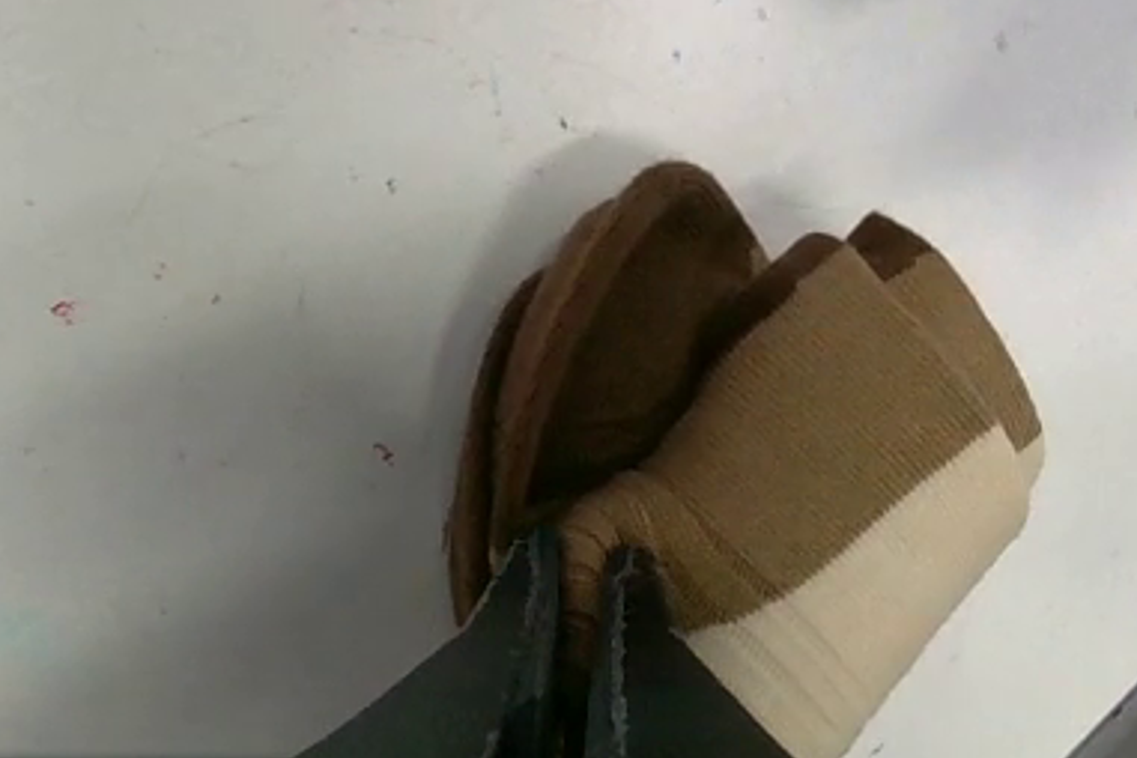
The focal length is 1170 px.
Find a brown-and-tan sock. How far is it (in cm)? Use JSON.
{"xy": [834, 490], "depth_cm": 14.9}
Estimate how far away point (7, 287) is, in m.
0.133
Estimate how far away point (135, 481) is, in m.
0.141
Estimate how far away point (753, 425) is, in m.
0.152
